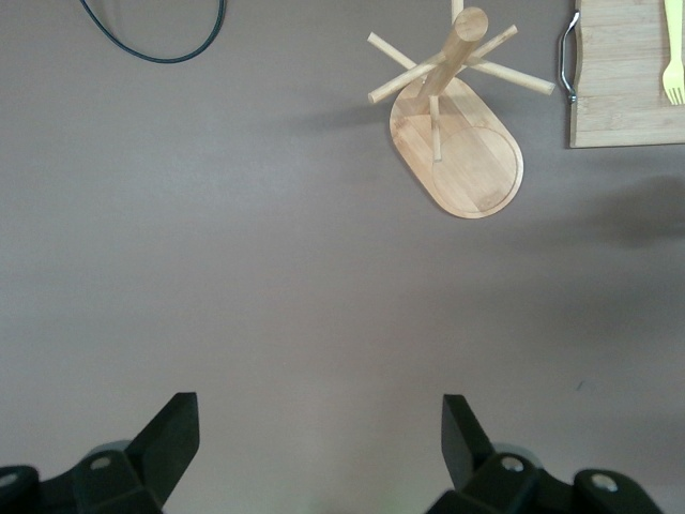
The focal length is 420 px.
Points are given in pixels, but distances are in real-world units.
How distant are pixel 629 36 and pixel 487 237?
0.317 m

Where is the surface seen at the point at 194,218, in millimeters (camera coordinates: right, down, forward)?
(-230, -65, 628)

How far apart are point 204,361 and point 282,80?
17.50 inches

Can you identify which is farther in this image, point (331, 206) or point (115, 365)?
point (115, 365)

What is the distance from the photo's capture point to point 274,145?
1.988 feet

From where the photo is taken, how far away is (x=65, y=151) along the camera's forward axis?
0.622 m

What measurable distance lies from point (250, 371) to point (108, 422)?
0.865 feet

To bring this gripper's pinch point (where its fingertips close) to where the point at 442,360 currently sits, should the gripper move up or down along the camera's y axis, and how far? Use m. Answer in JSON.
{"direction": "down", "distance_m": 0.091}

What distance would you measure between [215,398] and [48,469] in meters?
0.328

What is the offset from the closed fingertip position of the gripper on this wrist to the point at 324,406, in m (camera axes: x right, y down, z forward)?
(-0.023, 0.169, 0.498)

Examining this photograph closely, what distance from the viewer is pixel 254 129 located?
604 mm

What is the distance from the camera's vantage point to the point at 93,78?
0.604 meters

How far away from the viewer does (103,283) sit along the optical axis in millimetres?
650

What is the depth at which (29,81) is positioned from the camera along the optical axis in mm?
609

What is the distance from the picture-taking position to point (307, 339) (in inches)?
25.48

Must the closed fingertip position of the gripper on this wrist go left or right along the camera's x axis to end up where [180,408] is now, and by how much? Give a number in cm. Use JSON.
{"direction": "left", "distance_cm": 4.4}

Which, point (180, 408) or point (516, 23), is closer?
point (180, 408)

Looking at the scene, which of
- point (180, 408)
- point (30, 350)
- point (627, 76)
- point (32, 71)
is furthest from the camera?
point (30, 350)

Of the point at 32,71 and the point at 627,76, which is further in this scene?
the point at 32,71

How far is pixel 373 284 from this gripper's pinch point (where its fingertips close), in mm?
469

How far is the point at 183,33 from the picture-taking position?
0.589 meters

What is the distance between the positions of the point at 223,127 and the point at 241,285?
0.773 ft

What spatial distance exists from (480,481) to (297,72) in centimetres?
59.6

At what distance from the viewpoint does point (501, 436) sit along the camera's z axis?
656mm

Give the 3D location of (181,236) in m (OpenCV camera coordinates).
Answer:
(-0.251, -0.039, 0.632)

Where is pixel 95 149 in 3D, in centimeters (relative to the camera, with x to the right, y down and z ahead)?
(-37.7, -16.9, 61.9)

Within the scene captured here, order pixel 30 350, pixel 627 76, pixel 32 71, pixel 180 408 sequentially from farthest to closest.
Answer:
pixel 30 350 > pixel 32 71 > pixel 627 76 > pixel 180 408
